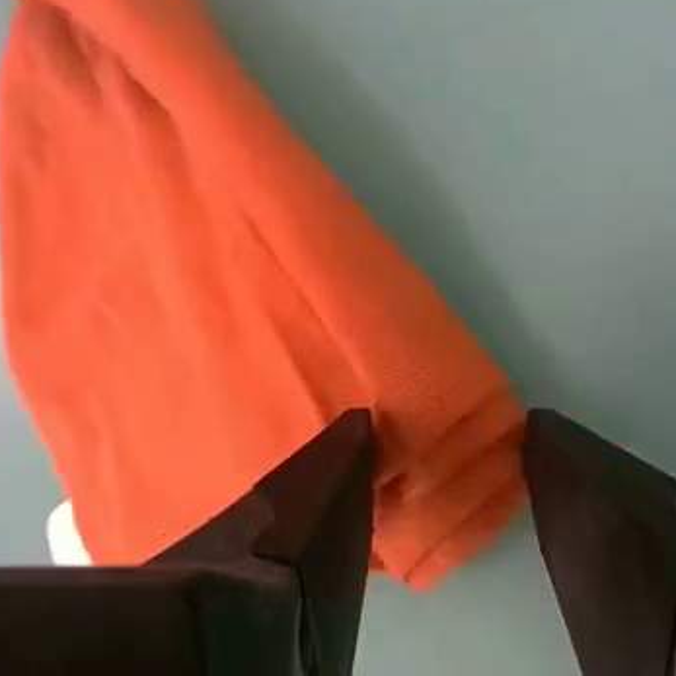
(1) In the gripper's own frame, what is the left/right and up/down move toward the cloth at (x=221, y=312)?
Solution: Left: 4.9 cm, up: 0.9 cm.
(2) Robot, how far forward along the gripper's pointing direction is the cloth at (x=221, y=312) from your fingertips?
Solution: 4.3 cm.
